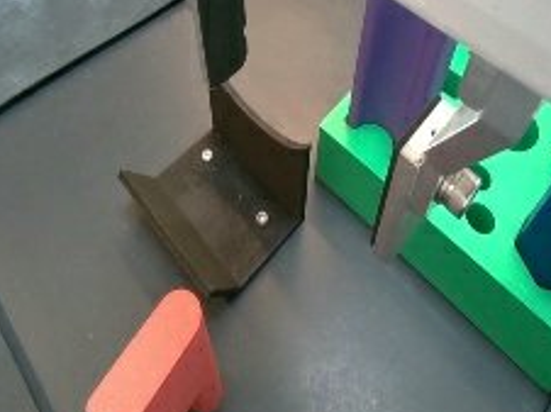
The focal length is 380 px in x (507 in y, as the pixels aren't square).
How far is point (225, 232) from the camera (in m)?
0.328
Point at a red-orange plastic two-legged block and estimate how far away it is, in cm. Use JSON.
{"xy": [167, 369], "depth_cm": 18.3}
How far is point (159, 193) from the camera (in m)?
0.332
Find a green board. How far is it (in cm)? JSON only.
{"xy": [474, 262], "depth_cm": 27.2}
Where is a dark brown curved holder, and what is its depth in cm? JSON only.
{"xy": [203, 210], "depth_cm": 33.7}
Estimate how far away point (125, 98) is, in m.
0.409
